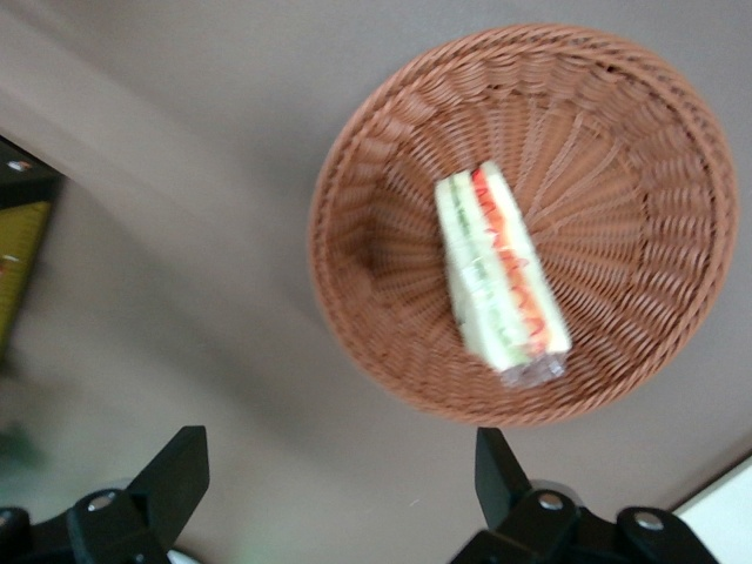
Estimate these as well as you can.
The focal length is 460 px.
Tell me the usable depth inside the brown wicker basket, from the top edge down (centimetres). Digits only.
4.6
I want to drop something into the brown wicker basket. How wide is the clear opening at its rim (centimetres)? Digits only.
27.4
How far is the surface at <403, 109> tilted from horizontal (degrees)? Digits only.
64
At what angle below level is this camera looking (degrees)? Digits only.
69
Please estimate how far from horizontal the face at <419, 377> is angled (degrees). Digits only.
59
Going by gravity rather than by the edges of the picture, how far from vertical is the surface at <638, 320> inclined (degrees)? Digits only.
32
